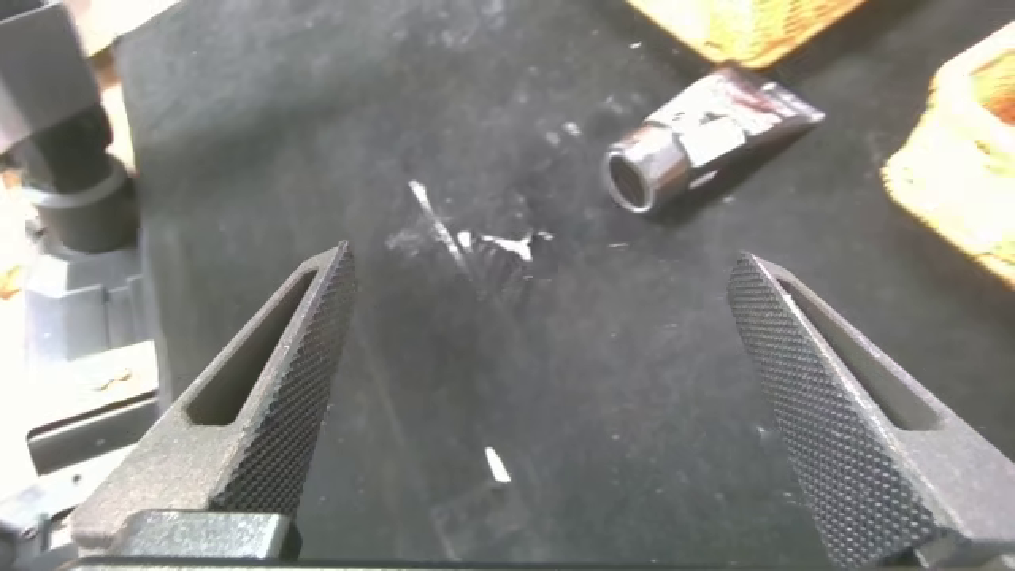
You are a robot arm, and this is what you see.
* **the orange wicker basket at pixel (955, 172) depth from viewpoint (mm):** 246
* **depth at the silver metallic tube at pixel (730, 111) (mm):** 310
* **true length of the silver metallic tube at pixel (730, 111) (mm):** 134
